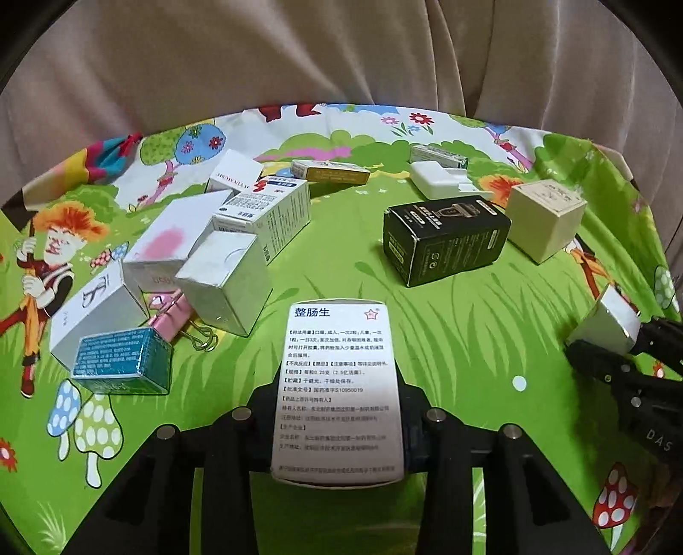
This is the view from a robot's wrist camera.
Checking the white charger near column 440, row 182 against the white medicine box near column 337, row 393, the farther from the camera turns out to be the white charger.
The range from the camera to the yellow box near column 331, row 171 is 0.231 metres.
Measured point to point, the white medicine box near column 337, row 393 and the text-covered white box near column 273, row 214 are 0.131 metres apart.
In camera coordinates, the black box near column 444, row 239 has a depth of 0.142 metres.
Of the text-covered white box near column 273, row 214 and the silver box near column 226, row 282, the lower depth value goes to the silver box.
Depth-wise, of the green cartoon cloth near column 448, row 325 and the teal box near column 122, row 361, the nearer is the teal box.
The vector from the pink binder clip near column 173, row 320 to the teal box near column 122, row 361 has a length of 0.042 metres.
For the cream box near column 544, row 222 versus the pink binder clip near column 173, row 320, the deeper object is the cream box.
